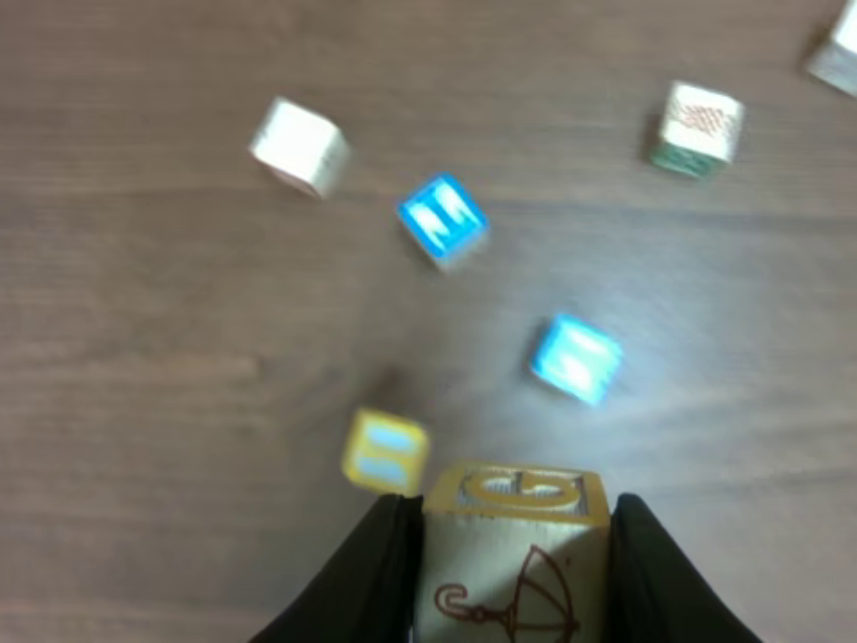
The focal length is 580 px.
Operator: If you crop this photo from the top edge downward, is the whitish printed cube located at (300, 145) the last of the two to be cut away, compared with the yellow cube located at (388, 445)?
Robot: No
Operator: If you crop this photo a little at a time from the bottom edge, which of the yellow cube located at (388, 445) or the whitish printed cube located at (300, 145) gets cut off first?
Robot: The yellow cube
